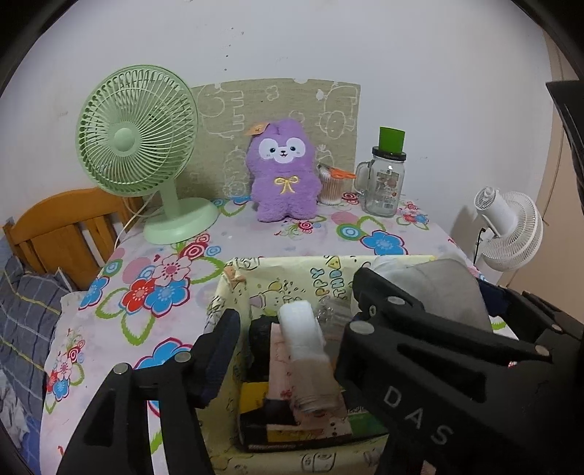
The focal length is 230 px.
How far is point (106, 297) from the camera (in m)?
0.26
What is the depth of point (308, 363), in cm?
13.4
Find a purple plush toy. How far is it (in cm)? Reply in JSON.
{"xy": [280, 155], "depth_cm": 39.1}
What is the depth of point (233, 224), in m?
0.42
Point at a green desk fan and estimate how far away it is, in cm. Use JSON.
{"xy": [138, 121], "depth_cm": 20.7}
